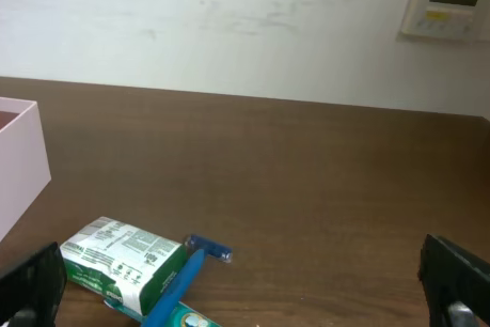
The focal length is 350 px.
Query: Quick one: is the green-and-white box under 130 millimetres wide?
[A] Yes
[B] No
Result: [A]
